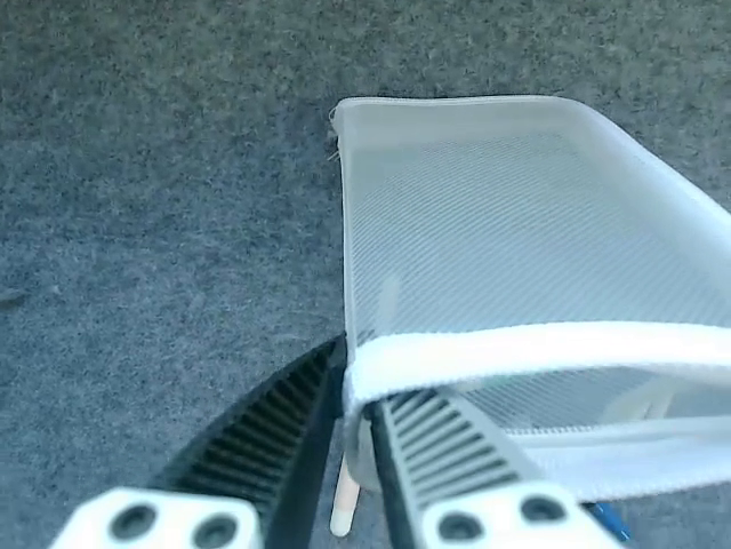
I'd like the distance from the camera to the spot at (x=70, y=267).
The estimated depth of the spot at (x=70, y=267) from the camera is 0.296 m.
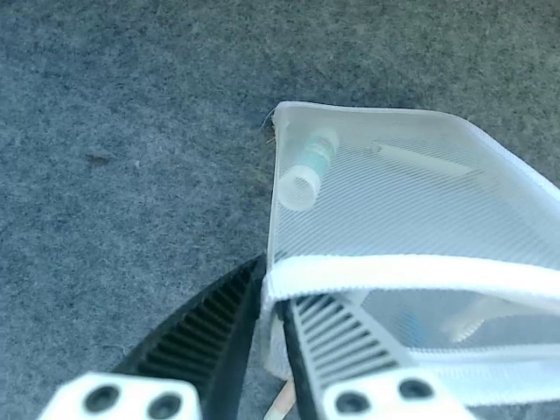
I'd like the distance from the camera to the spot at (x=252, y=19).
The estimated depth of the spot at (x=252, y=19) from the camera is 0.305 m.
